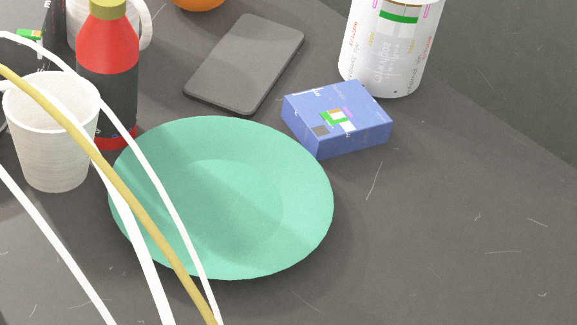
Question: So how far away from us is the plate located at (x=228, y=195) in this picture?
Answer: 77.9 centimetres.

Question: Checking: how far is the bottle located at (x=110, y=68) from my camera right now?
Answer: 73.9 centimetres.

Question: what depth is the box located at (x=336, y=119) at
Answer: 83.7 centimetres.

